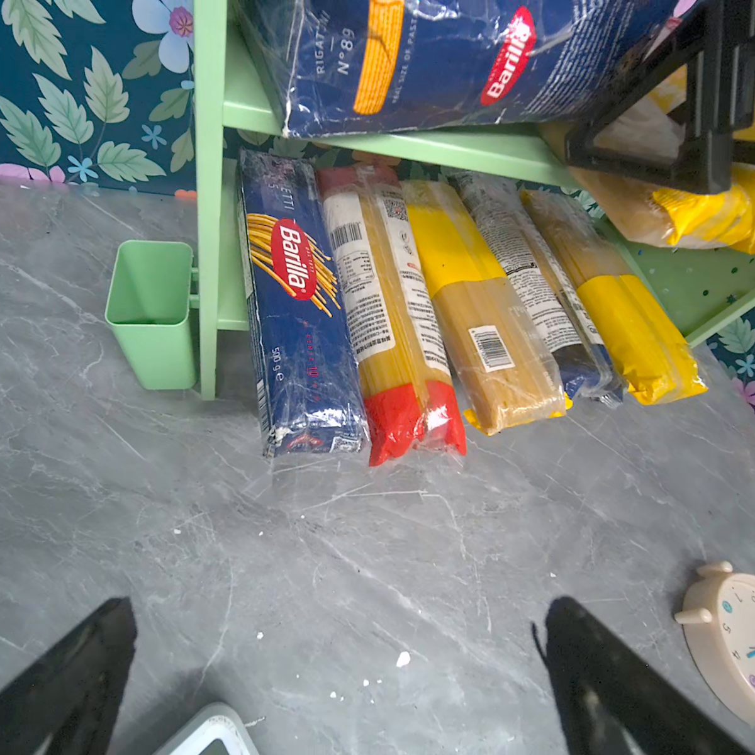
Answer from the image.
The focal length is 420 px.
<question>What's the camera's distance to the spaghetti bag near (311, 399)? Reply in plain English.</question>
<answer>Somewhere near 25.9cm.</answer>
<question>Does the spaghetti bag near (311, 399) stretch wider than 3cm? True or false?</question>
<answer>true</answer>
